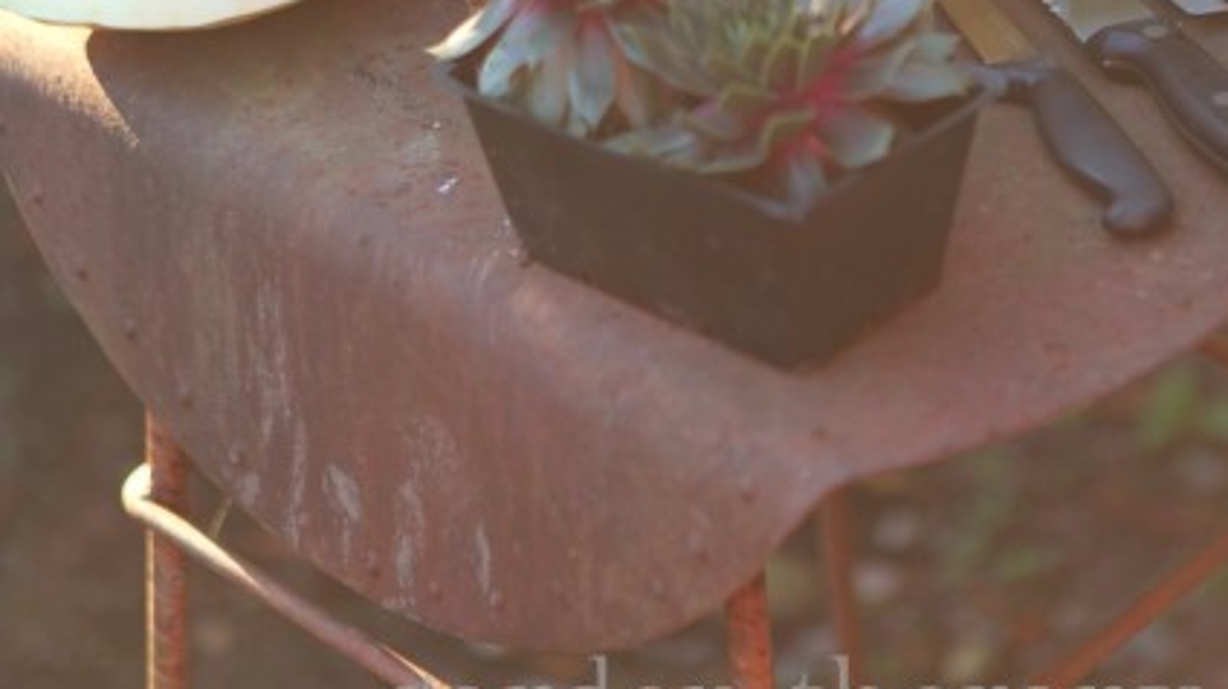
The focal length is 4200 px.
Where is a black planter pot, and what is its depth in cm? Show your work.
Position in the image: (737, 230)
Edges: (511, 212), (945, 247)
Size in the image = √((945 − 511)² + (247 − 212)²) = 435 px
True size ≈ 13.6 cm
Distance = focal length × true size ÷ size in the image = 4200 × 13.6 ÷ 435 = 131.3 cm
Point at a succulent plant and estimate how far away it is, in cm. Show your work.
Position in the image: (789, 68)
Edges: (624, 137), (957, 41)
Size in the image = √((957 − 624)² + (137 − 41)²) = 347 px
True size ≈ 10.6 cm
Distance = focal length × true size ÷ size in the image = 4200 × 10.6 ÷ 347 = 128.3 cm
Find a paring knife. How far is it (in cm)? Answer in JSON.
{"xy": [1061, 111], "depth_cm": 142.5}
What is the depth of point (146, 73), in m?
1.507
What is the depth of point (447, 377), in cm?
139.7
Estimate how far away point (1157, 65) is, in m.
1.448
